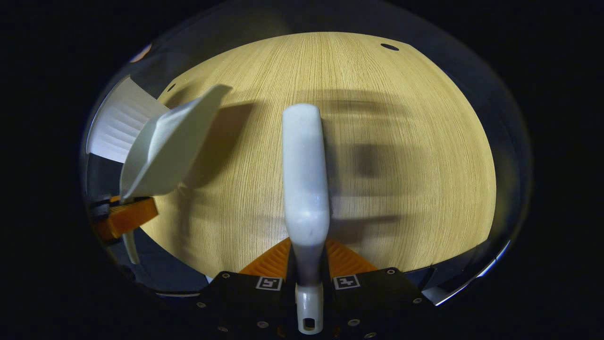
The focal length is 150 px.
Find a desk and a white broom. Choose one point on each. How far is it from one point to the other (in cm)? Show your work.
Desk: at (401, 141), depth ~ 13.8 cm
White broom: at (304, 179), depth ~ 10.7 cm
Gap in the image plane ~ 11.6 cm
Depth gap = 13.8 - 10.7 = 3.1 cm
Straight-line distance = sqrt(gap in the image plane**2 + depth gap**2) = sqrt(11.6**2 + 3.1**2) = 12.0 cm
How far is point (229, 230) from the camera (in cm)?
15.1
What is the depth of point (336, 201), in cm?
14.2
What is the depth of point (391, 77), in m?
0.155
